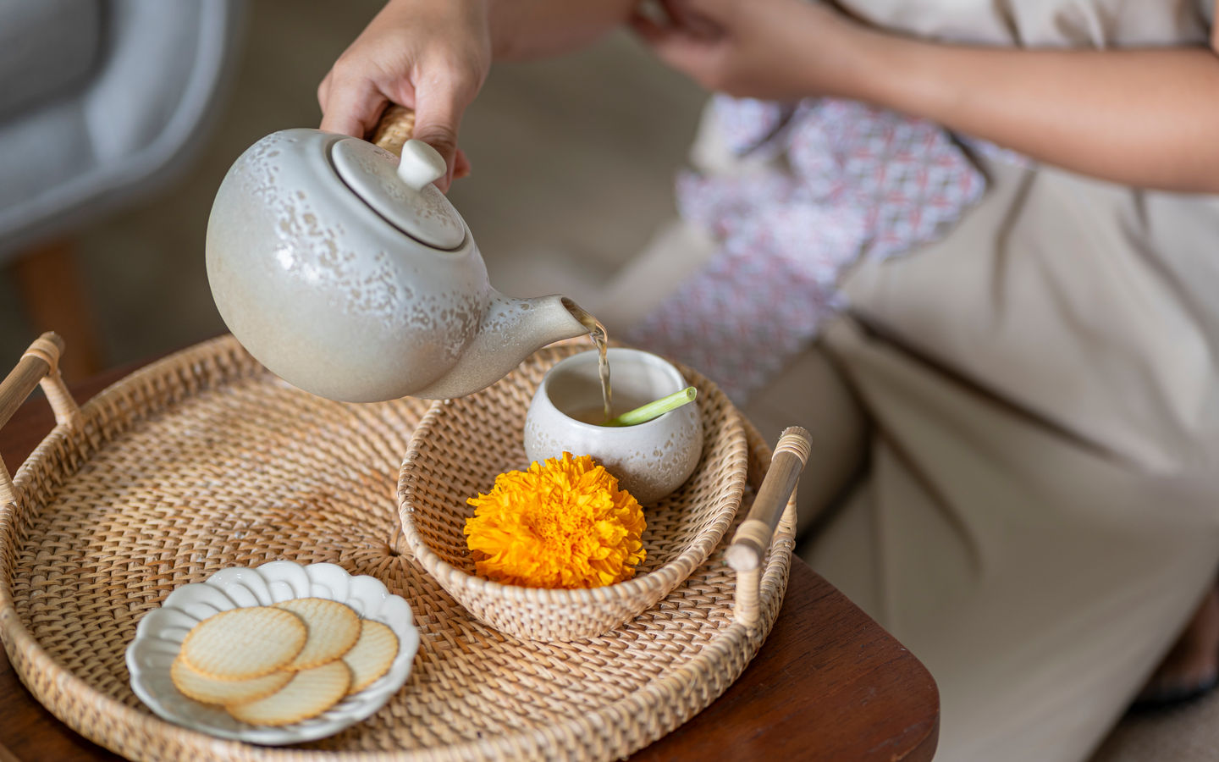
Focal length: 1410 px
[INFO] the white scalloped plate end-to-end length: 13.3 cm
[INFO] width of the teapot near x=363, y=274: 15.3 cm
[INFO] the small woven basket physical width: 16.8 cm
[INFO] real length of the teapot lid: 7.1 cm
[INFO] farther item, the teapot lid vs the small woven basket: The small woven basket
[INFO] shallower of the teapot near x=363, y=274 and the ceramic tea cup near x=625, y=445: The teapot
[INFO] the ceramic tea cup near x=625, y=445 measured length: 8.9 cm
